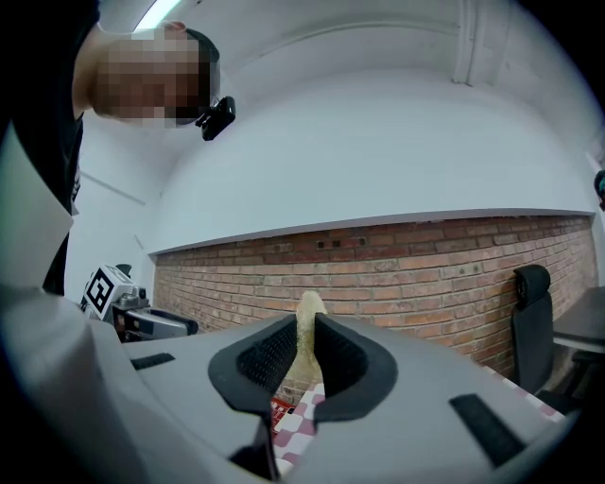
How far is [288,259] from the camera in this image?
0.75 metres

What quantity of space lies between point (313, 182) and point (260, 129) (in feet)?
2.57

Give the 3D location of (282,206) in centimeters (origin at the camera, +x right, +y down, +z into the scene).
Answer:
(-10.7, -18.5, 67.1)

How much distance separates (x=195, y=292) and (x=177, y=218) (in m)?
0.73

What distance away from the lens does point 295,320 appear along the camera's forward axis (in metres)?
0.10

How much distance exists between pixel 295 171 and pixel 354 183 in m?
0.31

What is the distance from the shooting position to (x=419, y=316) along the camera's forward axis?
474 millimetres

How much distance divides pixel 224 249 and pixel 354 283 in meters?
0.90

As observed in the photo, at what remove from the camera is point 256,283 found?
794mm

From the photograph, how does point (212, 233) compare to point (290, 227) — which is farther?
point (212, 233)

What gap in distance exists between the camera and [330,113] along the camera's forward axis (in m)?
0.73

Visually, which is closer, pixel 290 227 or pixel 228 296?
pixel 290 227

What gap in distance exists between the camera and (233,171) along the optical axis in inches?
34.94

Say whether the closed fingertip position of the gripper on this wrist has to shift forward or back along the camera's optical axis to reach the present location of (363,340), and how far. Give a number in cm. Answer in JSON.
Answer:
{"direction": "back", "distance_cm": 4.3}

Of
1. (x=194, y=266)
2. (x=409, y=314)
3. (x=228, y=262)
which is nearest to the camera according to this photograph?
(x=409, y=314)

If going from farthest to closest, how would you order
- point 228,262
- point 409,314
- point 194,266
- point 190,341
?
point 194,266 → point 228,262 → point 409,314 → point 190,341

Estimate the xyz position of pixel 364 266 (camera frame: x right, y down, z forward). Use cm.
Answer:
(26.9, 9.5, 61.2)

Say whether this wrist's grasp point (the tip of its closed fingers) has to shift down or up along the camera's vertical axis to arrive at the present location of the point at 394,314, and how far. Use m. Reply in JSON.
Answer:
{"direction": "down", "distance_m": 0.241}

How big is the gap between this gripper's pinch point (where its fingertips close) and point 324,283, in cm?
57.3

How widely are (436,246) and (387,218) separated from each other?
0.29m

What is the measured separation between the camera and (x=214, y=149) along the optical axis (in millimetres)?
1109

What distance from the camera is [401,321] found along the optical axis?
0.49 meters

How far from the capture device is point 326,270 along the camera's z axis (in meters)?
0.67

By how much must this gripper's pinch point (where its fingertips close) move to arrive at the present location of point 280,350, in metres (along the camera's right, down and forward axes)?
(-0.009, 0.016, -0.025)

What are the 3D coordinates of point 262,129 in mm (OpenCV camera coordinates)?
(-328, -903, 912)

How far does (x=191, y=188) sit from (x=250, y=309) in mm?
1214

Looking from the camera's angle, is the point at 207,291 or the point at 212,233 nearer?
the point at 212,233
